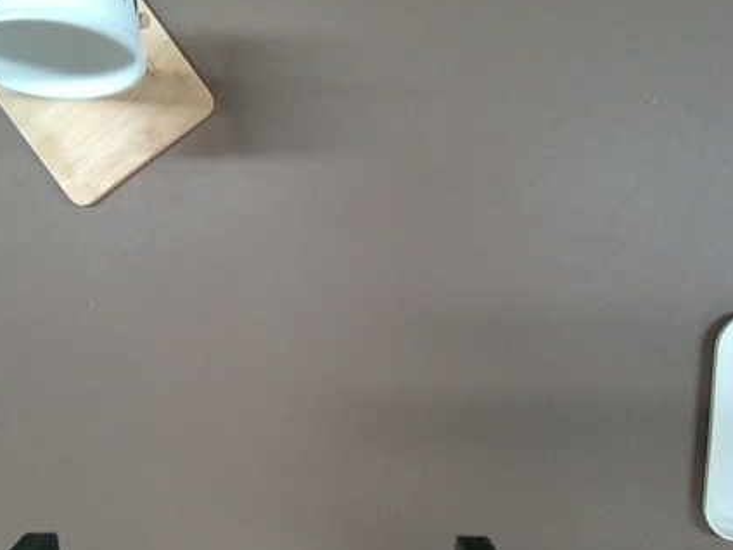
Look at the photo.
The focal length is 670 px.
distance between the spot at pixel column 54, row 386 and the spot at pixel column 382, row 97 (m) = 0.410
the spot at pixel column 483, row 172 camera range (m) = 0.629
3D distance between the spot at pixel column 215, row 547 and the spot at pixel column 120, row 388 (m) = 0.182
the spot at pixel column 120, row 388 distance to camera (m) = 0.614
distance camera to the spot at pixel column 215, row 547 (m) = 0.629
